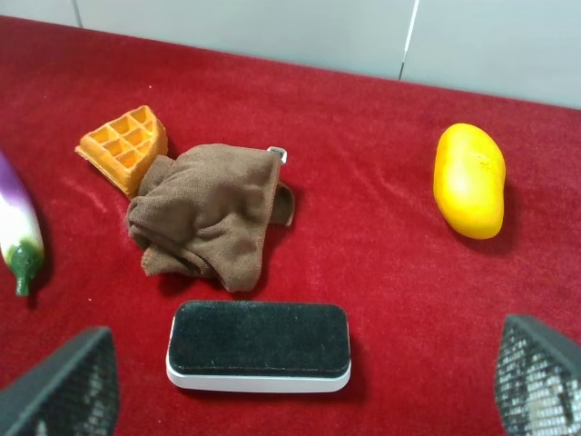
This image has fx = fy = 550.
Does the eraser stretch wider than 7.7 centimetres?
Answer: no
how long the eraser is? Answer in cm.
Answer: 11.4
